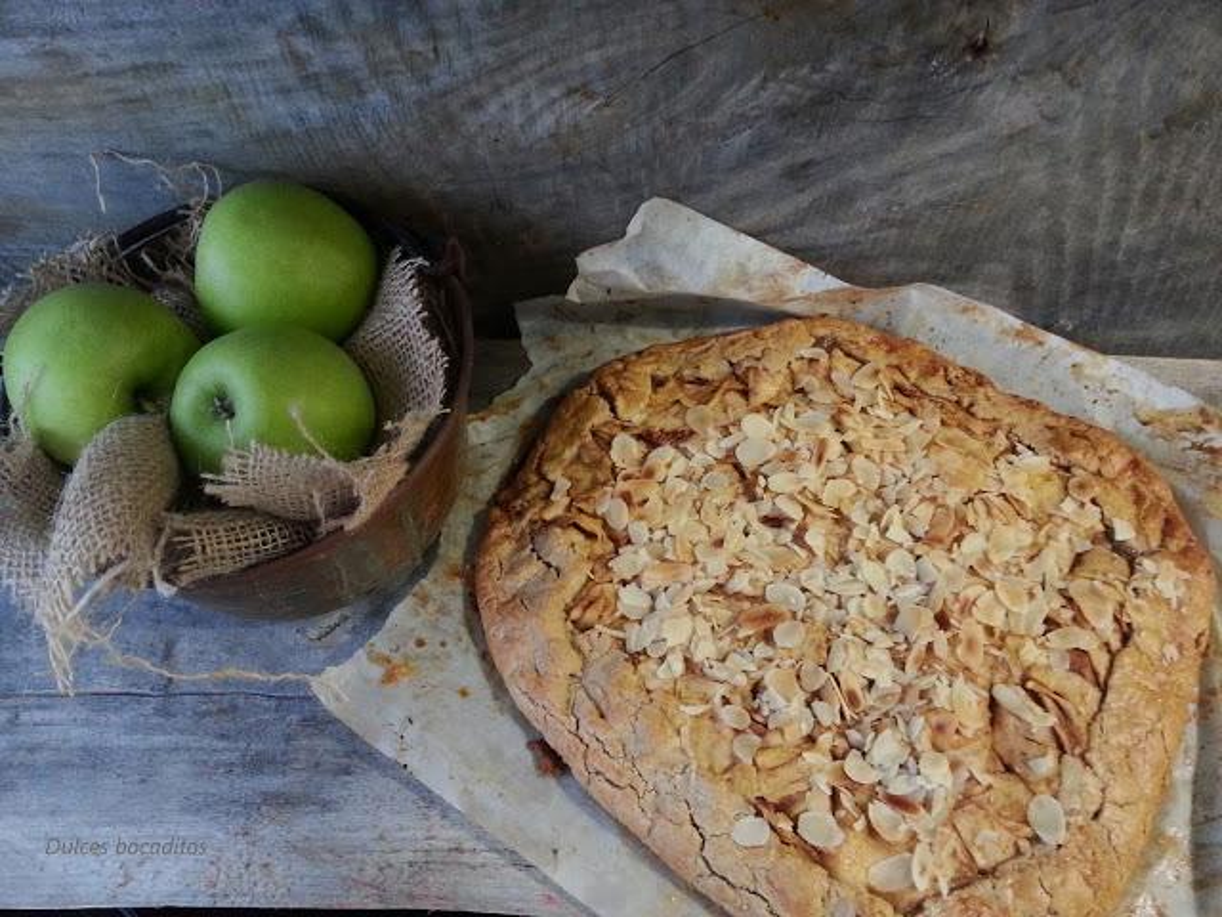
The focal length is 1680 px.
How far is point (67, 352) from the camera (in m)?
0.633
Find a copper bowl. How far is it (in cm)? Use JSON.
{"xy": [403, 505], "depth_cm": 65.0}
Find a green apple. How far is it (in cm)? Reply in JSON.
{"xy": [270, 398], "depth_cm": 62.0}
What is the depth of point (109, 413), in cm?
64.0
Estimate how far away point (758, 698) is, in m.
0.646
